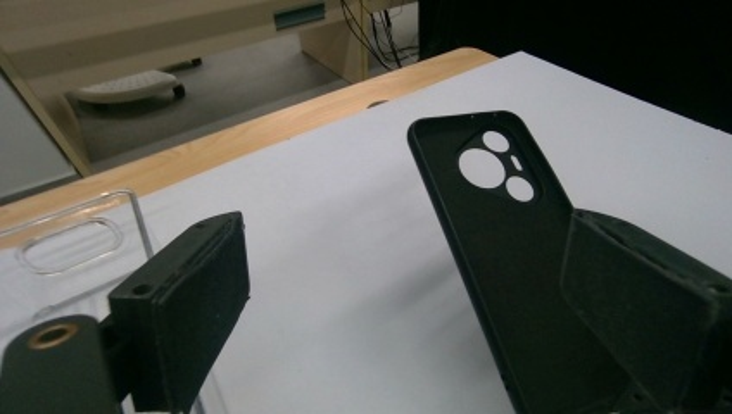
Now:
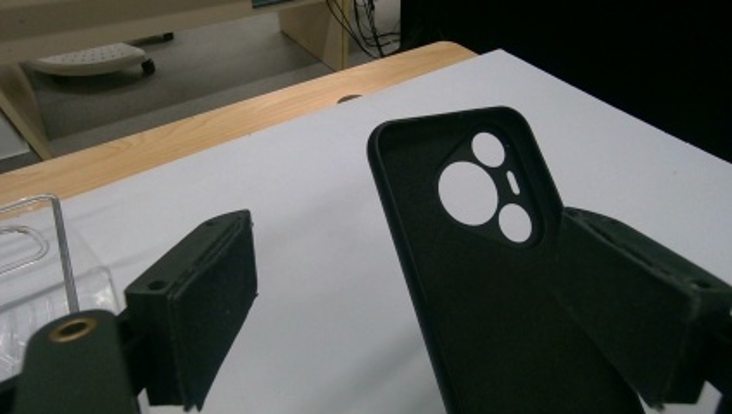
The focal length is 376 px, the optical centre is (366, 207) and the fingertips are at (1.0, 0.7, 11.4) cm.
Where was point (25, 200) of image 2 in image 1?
[107, 195]
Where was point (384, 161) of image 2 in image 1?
[420, 143]
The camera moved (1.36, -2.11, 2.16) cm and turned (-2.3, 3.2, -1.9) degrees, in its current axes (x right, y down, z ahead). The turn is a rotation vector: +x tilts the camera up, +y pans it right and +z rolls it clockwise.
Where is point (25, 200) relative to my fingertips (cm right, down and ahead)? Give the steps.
Match in image 1: (107, 195)
Lens distortion: small
Without the rotation = (107, 195) rotated by (2.3, -3.2, 1.9) degrees = (75, 170)
Disparity in x = 75 − 25 = 50 px
Pixels from centre = 75 − 366 = -291 px
Depth = (focal length × move right − pixels from centre × move ahead) / disparity = (376 × 1.36 − (-291) × 2.16) / 50 = (511.36 − (-628.56)) / 50 = 1139.92 / 50 = 22.8 cm
Right of the camera ≈ -21.0 cm
Down from the camera ≈ -0.4 cm
From the fingertips = (right, down, depth) − fingertips = (-21.0, -0.4, 22.8) − (1.0, 0.7, 11.4) = (-22.0, -1.1, 11.4) cm
Between the fingers? no
